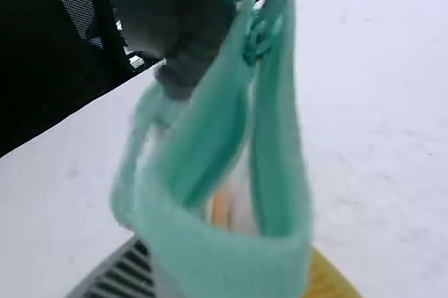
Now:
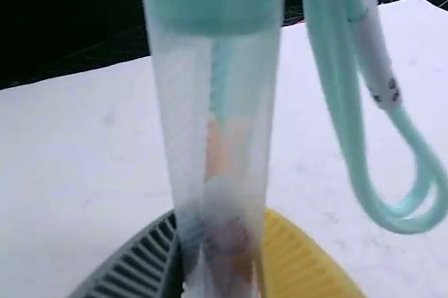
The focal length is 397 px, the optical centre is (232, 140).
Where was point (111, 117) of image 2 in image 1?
[77, 166]
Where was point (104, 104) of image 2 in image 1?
[67, 156]
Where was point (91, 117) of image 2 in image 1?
[58, 173]
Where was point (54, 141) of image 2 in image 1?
[29, 208]
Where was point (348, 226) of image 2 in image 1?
[318, 194]
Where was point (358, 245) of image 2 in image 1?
[331, 209]
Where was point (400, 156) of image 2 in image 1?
[351, 113]
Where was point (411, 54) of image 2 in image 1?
[340, 12]
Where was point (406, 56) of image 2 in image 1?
[336, 16]
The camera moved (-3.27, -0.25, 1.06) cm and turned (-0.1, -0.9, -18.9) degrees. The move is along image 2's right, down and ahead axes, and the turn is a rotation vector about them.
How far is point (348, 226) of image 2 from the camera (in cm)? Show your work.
Match in image 1: (318, 194)
Lens distortion: small
Without the rotation = (318, 194) rotated by (0.1, 0.9, 18.9) degrees = (302, 220)
Parallax in x = 302 − 348 = -46 px
Pixels from centre = 302 − 232 = 70 px
Depth = (focal length × move right − pixels from centre × move ahead) / parallax = (397 × (-3.27) − 70 × 1.06) / (-46) = (-1298.19 − 74.2) / (-46) = -1372.39 / (-46) = 29.8 cm
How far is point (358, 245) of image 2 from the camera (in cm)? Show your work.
Match in image 1: (331, 209)
Lens distortion: small
Without the rotation = (331, 209) rotated by (0.1, 0.9, 18.9) degrees = (310, 238)
Parallax in x = 310 − 358 = -48 px
Pixels from centre = 310 − 232 = 78 px
Depth = (focal length × move right − pixels from centre × move ahead) / parallax = (397 × (-3.27) − 78 × 1.06) / (-48) = (-1298.19 − 82.68) / (-48) = -1380.87 / (-48) = 28.8 cm
